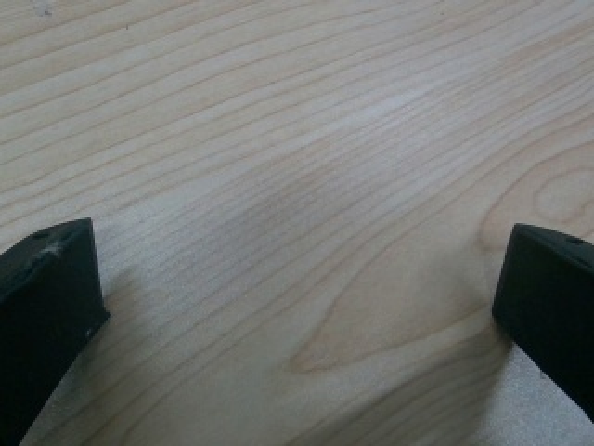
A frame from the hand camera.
Q: In this image, is the spot at pixel (387, 290) over 55 millimetres away from the camera? (yes/no)
A: Yes
Q: Find the distance between the spot at pixel (444, 140) and the camera. [mm]
A: 125 millimetres
Q: How far from the camera would you say the spot at pixel (496, 171) is (mm)?
A: 123 millimetres
Q: Estimate the camera's range to the spot at pixel (21, 415). [mm]
A: 58 millimetres
Q: What is the direct line distance between the spot at pixel (351, 402) and the spot at pixel (451, 242) (mm)?
A: 50 millimetres
Q: How far is the spot at pixel (496, 171) away from the spot at pixel (21, 415) (mm)?
A: 127 millimetres
Q: Find the distance between the spot at pixel (387, 290) and the spot at pixel (164, 335). [mm]
A: 57 millimetres
Q: Give me the range from the camera to the spot at pixel (451, 242). [mm]
A: 113 millimetres
